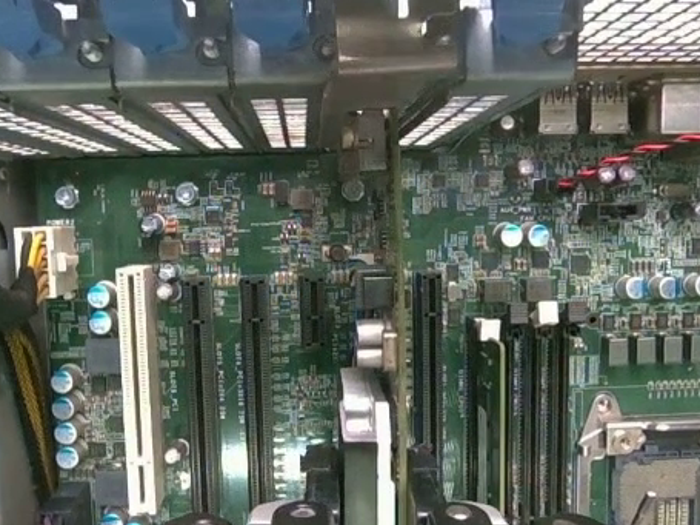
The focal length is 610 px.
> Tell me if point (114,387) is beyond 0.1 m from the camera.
Yes
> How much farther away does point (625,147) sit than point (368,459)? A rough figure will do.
Around 0.08 m
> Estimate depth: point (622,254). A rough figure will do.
Around 0.23 m
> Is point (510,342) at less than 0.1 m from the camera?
No
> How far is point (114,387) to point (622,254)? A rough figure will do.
Around 0.19 m
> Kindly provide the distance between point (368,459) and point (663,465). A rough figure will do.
Around 0.15 m
